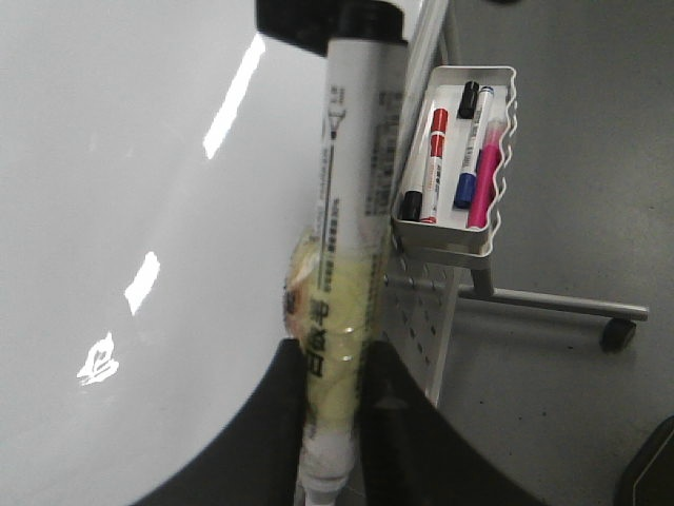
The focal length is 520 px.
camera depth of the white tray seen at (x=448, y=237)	44.8 centimetres
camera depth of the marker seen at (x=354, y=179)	10.1 centimetres
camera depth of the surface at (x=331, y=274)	10.8 centimetres
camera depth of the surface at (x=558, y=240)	118.7 centimetres
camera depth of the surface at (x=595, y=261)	114.1 centimetres
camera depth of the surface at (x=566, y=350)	107.2 centimetres
